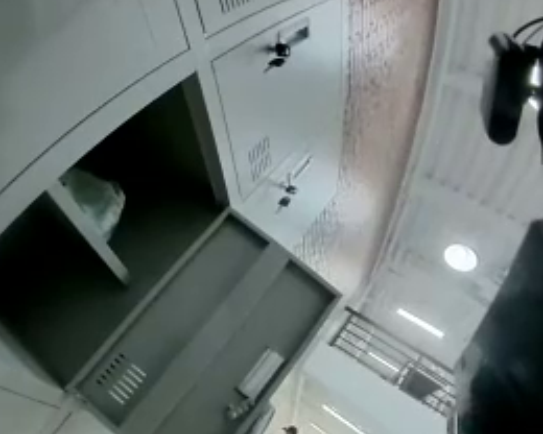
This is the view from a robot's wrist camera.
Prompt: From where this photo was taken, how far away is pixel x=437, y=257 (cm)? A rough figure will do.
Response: Close to 510 centimeters.

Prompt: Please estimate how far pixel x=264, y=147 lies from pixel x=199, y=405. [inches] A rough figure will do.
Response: Roughly 18 inches.

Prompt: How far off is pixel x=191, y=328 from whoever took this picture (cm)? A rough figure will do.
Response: Roughly 46 centimeters from the viewpoint.

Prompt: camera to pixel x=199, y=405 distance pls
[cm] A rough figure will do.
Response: Around 41 centimeters.

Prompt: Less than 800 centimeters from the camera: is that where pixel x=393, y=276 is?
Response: Yes

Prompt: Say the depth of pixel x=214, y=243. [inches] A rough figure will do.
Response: The camera is 22 inches from pixel x=214, y=243.

